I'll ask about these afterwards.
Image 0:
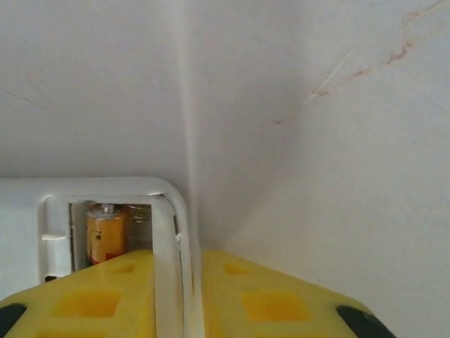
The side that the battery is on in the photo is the left.
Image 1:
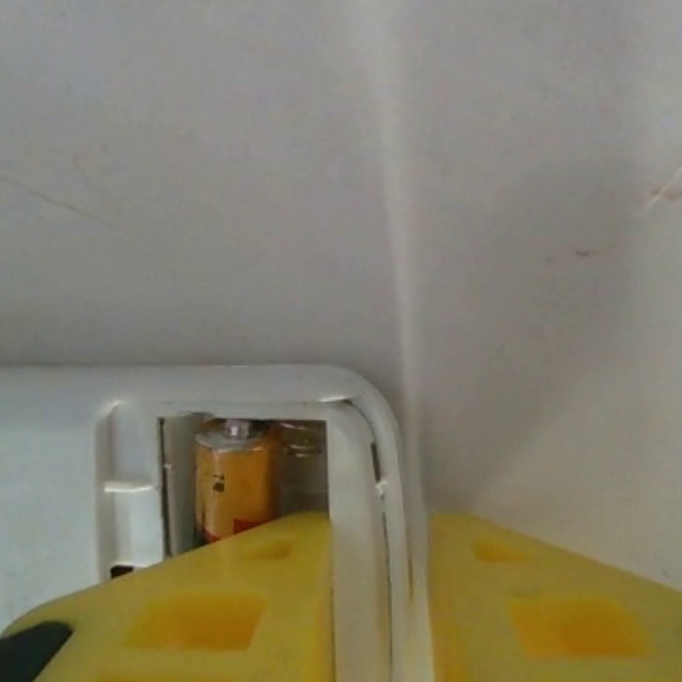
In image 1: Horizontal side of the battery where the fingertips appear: right
